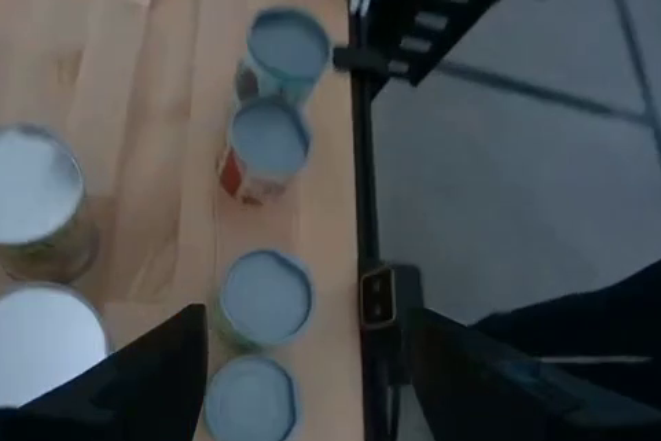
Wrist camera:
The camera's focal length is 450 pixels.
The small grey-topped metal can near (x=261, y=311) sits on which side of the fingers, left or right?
left
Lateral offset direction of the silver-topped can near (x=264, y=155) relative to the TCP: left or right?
left
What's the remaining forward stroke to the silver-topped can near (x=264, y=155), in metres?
0.227 m
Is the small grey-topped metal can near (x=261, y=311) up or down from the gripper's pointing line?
down
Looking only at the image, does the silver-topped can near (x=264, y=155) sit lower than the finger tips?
no
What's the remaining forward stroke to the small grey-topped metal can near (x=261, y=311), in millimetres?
160 mm
